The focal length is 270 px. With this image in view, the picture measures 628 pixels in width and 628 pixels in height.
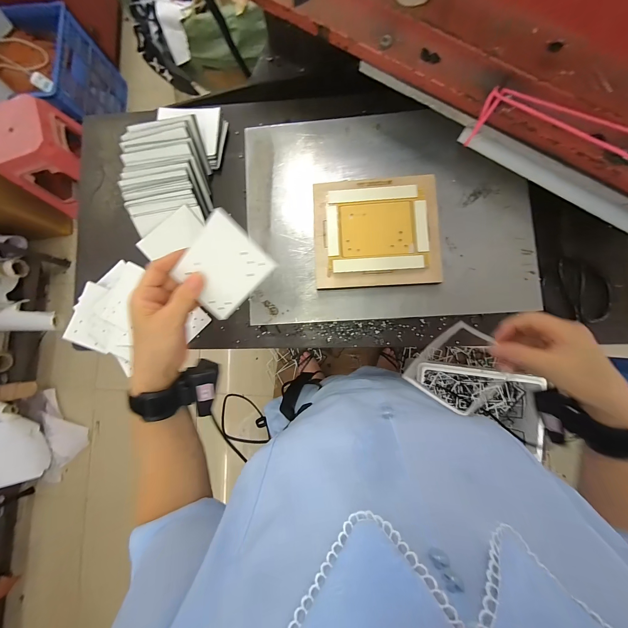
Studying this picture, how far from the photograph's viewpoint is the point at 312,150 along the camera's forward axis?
0.42 metres

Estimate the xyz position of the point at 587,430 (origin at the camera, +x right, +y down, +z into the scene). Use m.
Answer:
(0.308, 0.131, 0.303)

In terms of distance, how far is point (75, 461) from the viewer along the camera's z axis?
4.655ft

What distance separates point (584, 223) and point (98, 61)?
2161 millimetres

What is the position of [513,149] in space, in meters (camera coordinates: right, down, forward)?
(0.246, -0.203, 0.333)

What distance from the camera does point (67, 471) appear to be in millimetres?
1393

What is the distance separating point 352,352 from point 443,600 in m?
1.17

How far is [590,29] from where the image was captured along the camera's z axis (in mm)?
279

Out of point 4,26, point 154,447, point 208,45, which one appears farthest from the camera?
point 4,26

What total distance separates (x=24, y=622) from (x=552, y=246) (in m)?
2.60

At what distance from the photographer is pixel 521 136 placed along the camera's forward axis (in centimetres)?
31.9

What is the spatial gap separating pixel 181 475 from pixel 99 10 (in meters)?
2.27

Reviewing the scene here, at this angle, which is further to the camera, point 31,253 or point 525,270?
point 31,253

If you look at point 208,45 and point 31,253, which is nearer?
point 208,45

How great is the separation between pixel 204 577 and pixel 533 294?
19.26 inches

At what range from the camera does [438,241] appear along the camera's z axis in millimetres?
381

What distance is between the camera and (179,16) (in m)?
0.71

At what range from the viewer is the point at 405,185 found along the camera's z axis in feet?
1.26

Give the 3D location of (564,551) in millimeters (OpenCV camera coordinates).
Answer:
(167, 158, 179)

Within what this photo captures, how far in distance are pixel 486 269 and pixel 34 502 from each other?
2.13 m

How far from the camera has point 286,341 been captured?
43.7cm

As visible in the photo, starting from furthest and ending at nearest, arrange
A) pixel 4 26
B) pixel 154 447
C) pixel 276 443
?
pixel 4 26 > pixel 154 447 > pixel 276 443

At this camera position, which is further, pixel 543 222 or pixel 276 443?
pixel 543 222
